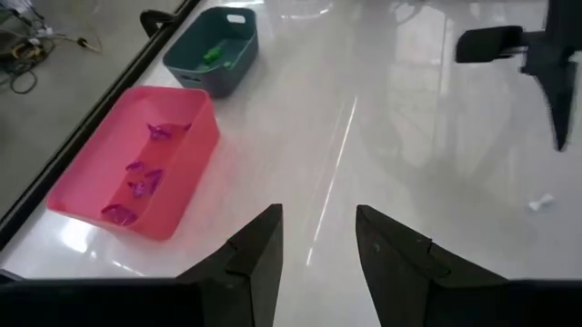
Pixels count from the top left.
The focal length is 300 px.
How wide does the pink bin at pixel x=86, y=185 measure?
13.7 centimetres
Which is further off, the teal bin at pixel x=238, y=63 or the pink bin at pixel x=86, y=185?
the teal bin
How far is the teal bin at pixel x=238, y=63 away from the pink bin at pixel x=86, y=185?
25.7 centimetres
